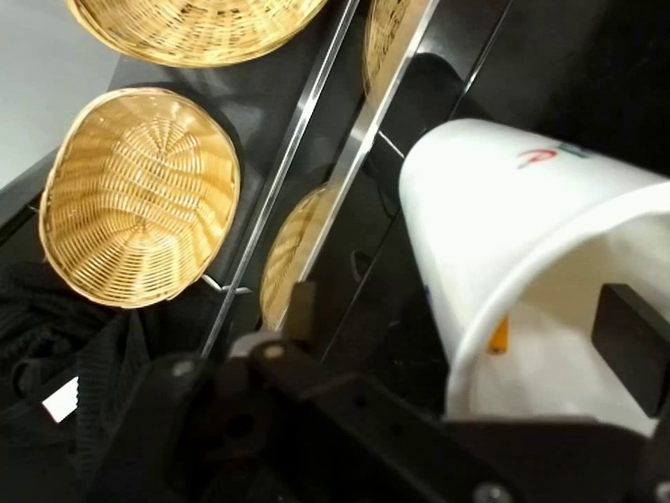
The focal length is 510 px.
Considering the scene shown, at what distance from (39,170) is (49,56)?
0.43 m

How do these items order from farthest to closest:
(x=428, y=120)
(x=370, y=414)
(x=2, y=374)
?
(x=2, y=374), (x=428, y=120), (x=370, y=414)

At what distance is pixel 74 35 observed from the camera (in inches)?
51.83

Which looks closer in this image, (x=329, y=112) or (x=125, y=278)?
(x=329, y=112)

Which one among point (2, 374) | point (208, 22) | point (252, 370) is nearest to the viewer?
point (252, 370)

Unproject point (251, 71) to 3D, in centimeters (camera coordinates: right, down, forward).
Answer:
(-7.8, -17.0, 49.1)

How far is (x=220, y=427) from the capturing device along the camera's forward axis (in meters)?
0.11

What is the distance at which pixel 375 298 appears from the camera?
0.26m

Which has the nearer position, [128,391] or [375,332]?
[375,332]

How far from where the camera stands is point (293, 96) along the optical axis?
500mm

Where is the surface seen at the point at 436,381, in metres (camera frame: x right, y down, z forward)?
(0.058, 0.074, 0.291)

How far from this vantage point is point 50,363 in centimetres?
56.6

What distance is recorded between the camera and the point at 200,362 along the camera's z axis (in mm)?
112

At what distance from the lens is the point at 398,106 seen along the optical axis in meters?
0.21

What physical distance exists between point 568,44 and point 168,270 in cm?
45.6

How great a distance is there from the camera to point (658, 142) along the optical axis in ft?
0.74

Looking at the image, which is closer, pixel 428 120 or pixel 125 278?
pixel 428 120

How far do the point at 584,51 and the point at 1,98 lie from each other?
1.53 meters

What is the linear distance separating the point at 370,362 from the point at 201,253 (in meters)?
0.31

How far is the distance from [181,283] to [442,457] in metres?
0.50

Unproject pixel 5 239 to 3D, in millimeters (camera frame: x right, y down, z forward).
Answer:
(-521, -18, 848)

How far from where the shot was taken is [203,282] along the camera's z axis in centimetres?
57.1

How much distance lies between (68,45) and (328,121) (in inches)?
45.15
